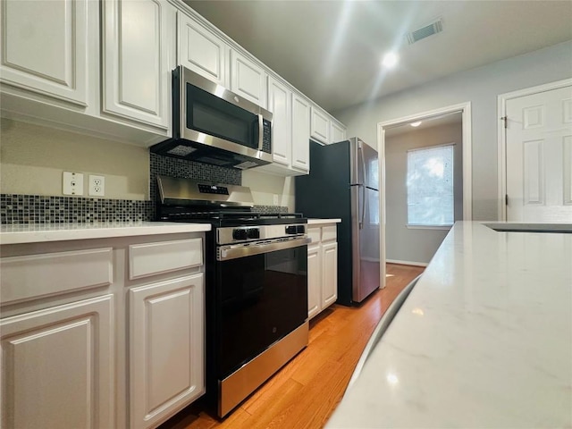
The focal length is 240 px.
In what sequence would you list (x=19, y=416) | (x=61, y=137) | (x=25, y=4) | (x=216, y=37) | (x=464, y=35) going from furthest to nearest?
(x=464, y=35)
(x=216, y=37)
(x=61, y=137)
(x=25, y=4)
(x=19, y=416)

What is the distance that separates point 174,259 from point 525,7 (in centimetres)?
291

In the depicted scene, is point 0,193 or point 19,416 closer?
point 19,416

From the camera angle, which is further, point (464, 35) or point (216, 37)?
point (464, 35)

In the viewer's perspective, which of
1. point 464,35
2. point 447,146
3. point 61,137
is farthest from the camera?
point 447,146

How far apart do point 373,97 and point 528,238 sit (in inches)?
110

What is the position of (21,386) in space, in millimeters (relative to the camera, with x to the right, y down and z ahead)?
(-801, 520, 735)

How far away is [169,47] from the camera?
1.37m

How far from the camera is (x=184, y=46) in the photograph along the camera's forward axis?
1.42 meters

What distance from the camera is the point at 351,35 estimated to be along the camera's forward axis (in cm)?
203

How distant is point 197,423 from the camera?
1.15 meters

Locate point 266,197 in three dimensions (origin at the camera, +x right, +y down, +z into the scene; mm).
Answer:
(-195, -176, 2461)

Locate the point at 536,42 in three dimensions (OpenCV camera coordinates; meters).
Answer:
(2.19, -1.50, 2.12)

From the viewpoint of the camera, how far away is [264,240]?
1.41 metres

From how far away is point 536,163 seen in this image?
2246 mm

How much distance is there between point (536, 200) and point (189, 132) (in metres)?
3.00

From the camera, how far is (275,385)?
1.39m

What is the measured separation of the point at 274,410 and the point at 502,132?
9.99 feet

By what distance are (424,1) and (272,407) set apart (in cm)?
274

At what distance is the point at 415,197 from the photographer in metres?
4.44

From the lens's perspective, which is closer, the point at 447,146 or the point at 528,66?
the point at 528,66

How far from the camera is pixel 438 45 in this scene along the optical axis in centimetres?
217

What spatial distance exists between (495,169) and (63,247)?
10.8ft
